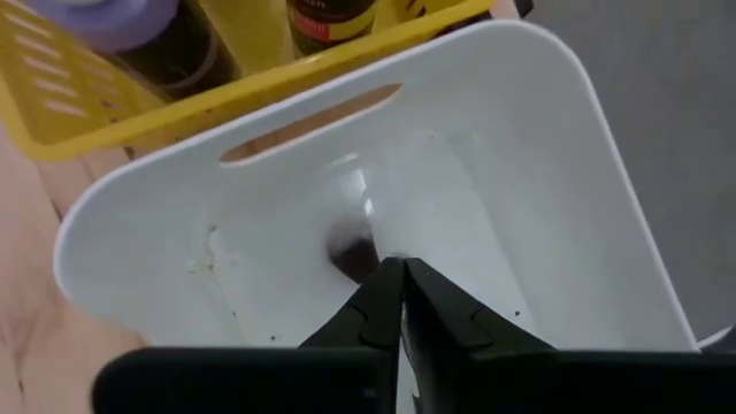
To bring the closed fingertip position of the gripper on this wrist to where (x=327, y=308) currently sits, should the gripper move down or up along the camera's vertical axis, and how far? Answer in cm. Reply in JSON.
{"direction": "down", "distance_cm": 2.7}

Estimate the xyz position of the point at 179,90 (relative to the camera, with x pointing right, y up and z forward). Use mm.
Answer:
(-65, 41, 129)

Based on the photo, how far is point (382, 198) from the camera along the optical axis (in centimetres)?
17.2

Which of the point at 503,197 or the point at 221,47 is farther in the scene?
the point at 503,197

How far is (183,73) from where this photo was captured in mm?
121

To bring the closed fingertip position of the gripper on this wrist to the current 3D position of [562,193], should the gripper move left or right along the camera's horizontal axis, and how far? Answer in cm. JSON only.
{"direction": "right", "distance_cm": 5.7}

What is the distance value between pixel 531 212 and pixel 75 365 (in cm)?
20.3

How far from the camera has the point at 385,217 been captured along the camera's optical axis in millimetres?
172

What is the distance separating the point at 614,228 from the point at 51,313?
21.7cm

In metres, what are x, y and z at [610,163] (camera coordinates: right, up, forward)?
(0.067, 0.012, 0.103)

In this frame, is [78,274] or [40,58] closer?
[78,274]

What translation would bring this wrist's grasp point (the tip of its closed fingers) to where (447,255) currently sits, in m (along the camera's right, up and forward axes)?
(0.027, -0.004, 0.066)

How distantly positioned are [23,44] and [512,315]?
0.695 feet

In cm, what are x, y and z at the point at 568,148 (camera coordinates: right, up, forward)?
(6.3, 1.9, 11.7)

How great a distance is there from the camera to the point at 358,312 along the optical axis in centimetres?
7.0

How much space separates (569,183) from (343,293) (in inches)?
4.05

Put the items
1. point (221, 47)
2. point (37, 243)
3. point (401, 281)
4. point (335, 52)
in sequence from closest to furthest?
point (401, 281) → point (335, 52) → point (221, 47) → point (37, 243)

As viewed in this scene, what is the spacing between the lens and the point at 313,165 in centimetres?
16.1

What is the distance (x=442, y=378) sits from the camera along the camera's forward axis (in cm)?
7.0

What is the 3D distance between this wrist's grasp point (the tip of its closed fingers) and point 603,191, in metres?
0.064

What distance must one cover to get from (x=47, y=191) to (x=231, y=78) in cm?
9.4

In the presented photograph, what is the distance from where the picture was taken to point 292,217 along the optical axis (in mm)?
166

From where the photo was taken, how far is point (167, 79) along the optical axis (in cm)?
12.0

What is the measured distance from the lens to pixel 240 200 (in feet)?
0.530

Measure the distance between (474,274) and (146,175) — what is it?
140 mm

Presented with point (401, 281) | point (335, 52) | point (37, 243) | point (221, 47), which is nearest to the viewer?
point (401, 281)

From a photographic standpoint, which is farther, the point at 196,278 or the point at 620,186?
the point at 196,278
